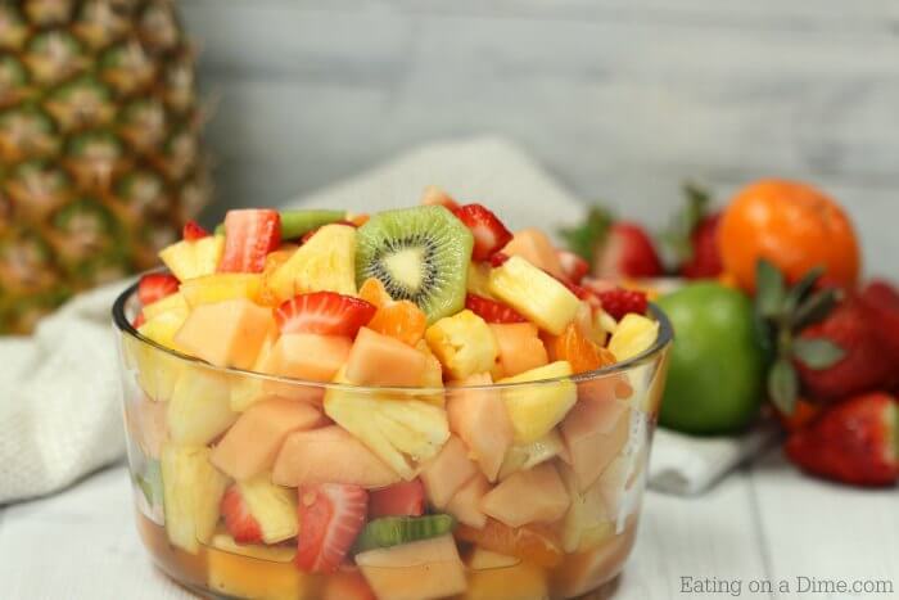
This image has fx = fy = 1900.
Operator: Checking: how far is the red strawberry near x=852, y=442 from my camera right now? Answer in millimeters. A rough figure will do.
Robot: About 751 mm.
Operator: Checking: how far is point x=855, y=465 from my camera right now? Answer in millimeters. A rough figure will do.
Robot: About 751 mm.
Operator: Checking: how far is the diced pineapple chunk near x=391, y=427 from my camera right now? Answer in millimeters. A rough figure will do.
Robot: About 580 mm.
